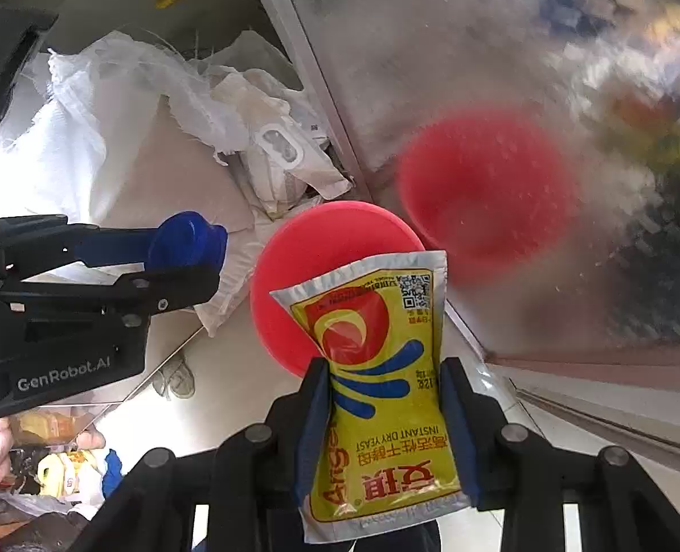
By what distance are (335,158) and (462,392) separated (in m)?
0.44

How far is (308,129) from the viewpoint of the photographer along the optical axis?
43.4cm

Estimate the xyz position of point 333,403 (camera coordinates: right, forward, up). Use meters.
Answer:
(-0.003, 0.110, -0.042)

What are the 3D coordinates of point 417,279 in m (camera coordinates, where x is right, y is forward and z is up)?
(0.027, 0.121, -0.001)

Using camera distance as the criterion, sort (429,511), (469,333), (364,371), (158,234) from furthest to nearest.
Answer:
(469,333), (158,234), (364,371), (429,511)

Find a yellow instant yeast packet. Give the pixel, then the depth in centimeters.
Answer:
[379, 391], 10.8 centimeters

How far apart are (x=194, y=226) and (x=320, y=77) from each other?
21.0cm

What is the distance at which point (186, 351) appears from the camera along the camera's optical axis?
2.299ft

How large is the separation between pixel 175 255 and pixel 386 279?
0.320ft

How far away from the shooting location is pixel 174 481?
0.218ft

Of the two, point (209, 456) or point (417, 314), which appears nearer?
point (209, 456)

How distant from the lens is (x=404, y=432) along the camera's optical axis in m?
0.10

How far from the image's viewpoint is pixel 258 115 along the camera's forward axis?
393 millimetres

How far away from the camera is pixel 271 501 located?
66 millimetres

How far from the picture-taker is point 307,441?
0.08 metres

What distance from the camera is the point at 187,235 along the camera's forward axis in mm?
148

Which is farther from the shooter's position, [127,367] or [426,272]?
[426,272]

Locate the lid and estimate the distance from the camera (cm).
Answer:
[188,243], 14.7 cm
